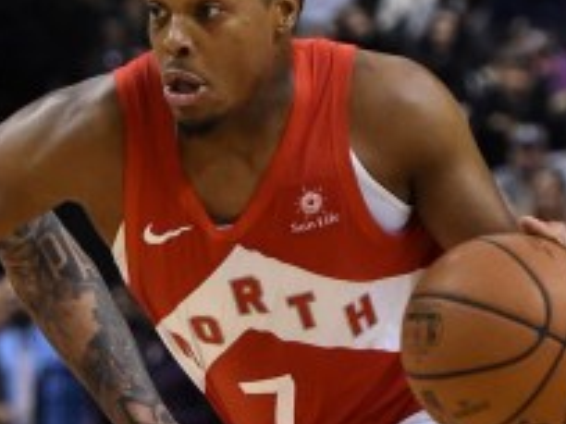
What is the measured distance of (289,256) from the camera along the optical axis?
5072mm

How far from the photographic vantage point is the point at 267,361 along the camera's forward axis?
5172 mm

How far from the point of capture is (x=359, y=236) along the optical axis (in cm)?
506

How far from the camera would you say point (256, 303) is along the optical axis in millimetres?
5119

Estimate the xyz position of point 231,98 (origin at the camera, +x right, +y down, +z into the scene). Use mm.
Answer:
(-95, -210, 5024)

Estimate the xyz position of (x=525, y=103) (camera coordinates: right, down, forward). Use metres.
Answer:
(1.32, -0.59, 14.82)

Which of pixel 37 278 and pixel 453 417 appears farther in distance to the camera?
pixel 37 278

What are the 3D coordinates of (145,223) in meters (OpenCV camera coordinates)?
(-0.26, 0.02, 5.16)

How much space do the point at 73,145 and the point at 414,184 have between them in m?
0.64

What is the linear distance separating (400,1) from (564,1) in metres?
0.99

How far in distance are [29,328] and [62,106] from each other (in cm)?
801

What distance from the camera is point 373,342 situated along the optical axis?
514 cm

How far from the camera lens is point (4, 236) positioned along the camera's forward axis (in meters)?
5.35

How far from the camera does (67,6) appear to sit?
1530 centimetres

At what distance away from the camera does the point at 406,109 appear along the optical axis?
5.01 metres

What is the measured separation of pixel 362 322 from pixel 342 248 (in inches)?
6.5

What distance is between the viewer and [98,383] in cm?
571

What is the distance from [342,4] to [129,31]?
1.44 metres

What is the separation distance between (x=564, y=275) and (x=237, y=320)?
0.67 m
